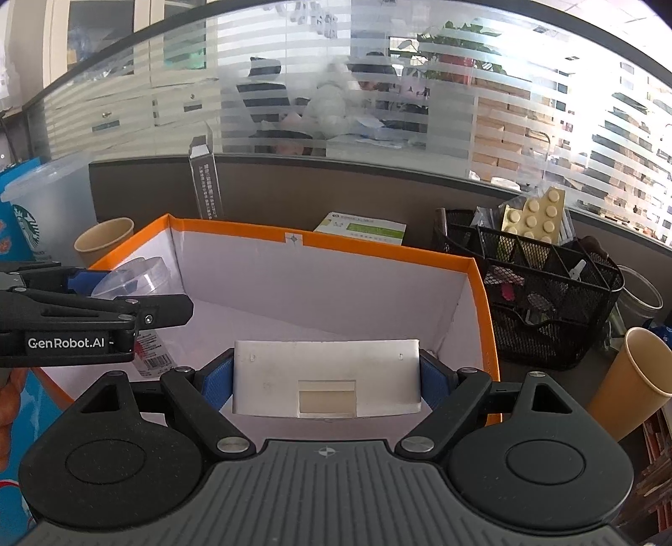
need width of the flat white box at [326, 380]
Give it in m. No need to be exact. 0.03 metres
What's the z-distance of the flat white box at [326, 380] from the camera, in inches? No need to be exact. 5 inches
